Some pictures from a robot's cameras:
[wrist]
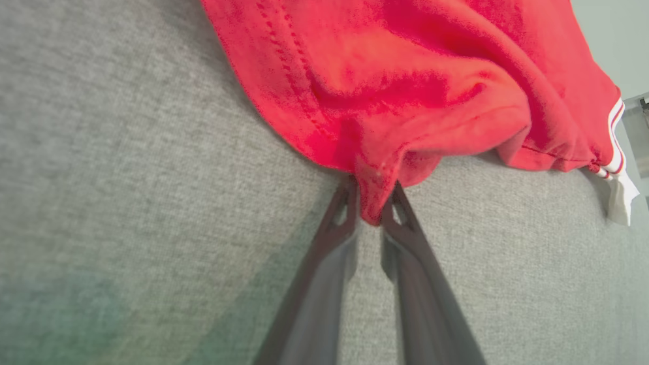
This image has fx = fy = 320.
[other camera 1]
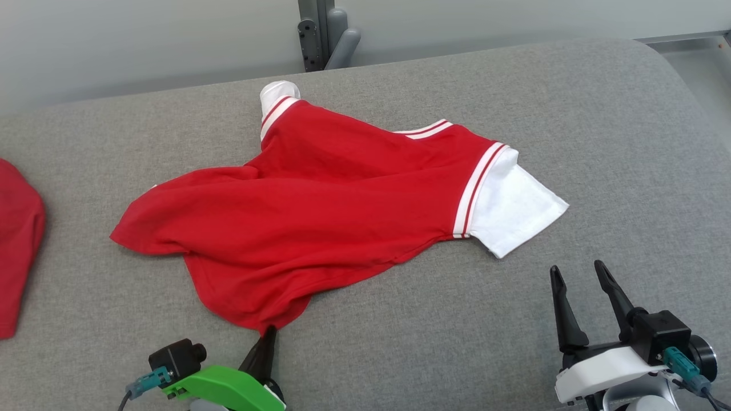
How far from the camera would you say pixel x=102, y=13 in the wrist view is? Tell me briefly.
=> About 3.1 inches.
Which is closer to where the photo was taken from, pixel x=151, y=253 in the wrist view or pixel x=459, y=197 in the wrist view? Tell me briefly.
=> Pixel x=151, y=253 in the wrist view sits closer.
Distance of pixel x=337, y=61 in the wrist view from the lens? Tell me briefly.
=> Pixel x=337, y=61 in the wrist view sits about 3.9 inches away.
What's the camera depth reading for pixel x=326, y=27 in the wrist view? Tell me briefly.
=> It's about 3.7 inches away.
